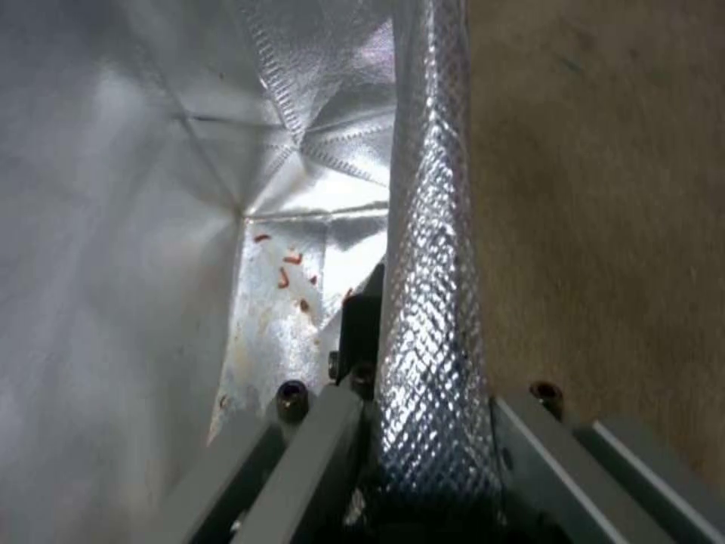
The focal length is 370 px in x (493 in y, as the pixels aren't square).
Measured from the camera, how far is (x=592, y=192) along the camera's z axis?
1.591 ft

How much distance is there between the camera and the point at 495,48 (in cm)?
61.5

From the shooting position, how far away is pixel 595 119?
534 millimetres

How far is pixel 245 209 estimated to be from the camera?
1.093 feet

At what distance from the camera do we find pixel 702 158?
48.8cm

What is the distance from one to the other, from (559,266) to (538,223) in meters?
0.05

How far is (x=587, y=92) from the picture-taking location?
0.56 m

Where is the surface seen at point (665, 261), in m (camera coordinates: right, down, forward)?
(0.362, -0.012, 0.434)

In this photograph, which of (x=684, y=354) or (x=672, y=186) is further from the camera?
(x=672, y=186)

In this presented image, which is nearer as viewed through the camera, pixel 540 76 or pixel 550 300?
pixel 550 300

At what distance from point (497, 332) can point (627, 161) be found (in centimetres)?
27.7

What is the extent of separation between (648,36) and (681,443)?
0.49 m

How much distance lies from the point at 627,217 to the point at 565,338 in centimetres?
16.2

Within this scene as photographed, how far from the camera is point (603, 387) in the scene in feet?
1.29

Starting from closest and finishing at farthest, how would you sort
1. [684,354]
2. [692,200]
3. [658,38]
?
[684,354] → [692,200] → [658,38]

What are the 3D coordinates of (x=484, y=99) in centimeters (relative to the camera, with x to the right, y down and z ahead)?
(19.0, -20.6, 57.3)

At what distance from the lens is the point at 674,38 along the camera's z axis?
0.57 m
